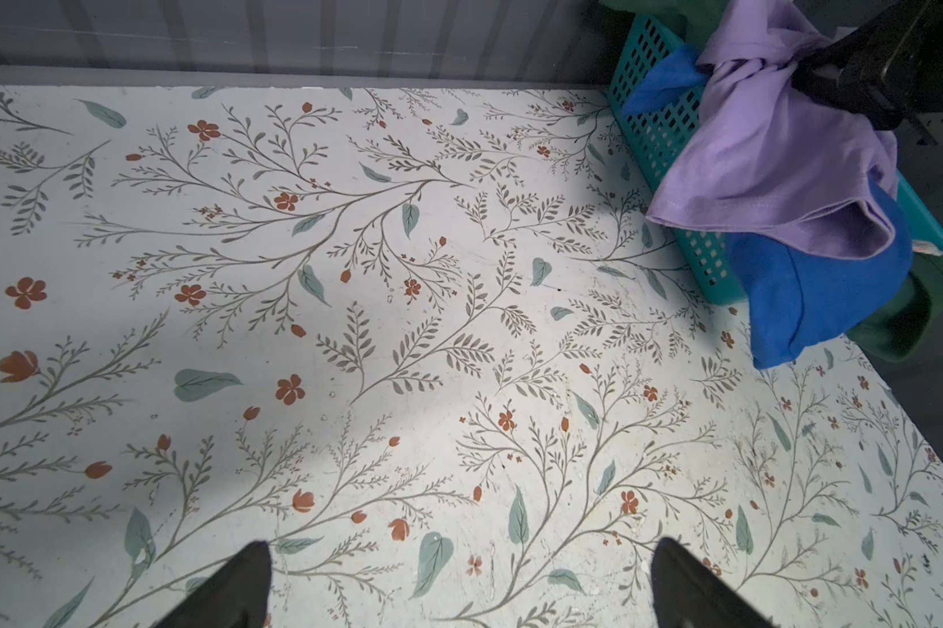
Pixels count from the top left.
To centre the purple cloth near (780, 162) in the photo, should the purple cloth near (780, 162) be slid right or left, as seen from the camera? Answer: left
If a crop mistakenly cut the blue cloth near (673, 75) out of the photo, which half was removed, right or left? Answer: right
